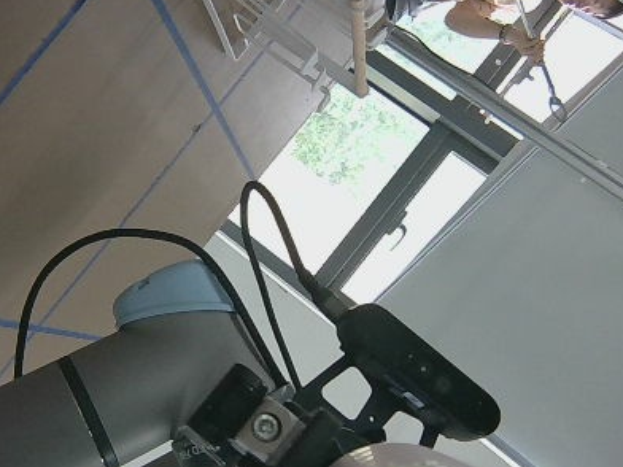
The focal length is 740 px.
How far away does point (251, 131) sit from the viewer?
1233 millimetres

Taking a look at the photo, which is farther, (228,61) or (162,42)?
(228,61)

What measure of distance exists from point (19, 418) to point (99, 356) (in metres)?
0.062

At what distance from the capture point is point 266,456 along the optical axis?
245mm

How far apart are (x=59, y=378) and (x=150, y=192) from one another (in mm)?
625

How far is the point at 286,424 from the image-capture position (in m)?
0.252

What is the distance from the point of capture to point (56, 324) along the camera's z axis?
3.438 ft

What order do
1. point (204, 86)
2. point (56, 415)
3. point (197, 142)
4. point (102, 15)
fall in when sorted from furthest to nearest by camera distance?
point (197, 142), point (204, 86), point (102, 15), point (56, 415)

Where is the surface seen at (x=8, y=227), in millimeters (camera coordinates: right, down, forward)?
(-325, -6, 773)

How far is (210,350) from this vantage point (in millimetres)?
481

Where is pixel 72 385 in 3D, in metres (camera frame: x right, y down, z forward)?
(-0.144, 0.091, 0.433)

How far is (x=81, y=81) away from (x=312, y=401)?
0.477m

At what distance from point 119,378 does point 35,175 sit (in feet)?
1.266

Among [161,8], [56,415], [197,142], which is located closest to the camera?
[56,415]

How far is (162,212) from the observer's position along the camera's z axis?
1.127 meters

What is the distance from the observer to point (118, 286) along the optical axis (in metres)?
1.164

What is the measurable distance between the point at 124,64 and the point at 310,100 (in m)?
0.664

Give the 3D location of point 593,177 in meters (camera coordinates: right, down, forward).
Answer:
(0.504, -0.100, 1.378)

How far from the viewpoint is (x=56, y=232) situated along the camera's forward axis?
0.872m

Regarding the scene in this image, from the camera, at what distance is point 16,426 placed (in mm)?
409

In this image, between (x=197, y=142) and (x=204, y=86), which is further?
(x=197, y=142)

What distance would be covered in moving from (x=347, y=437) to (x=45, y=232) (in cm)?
67.6

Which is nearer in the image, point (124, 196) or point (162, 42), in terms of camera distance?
point (162, 42)
